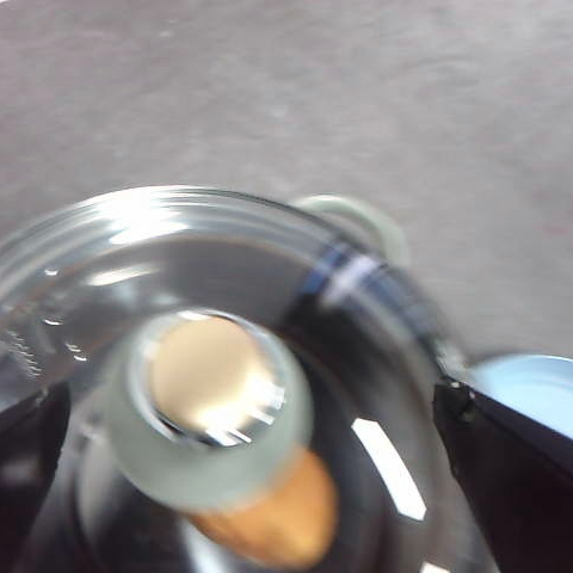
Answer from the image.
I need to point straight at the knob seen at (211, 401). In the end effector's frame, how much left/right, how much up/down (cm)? Left by 1.4 centimeters / down by 2.3 centimeters.
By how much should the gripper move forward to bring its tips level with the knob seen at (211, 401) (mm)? 34 millimeters.
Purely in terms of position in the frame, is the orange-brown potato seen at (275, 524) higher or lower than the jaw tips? Lower.
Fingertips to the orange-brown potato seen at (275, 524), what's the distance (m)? 0.131 meters.
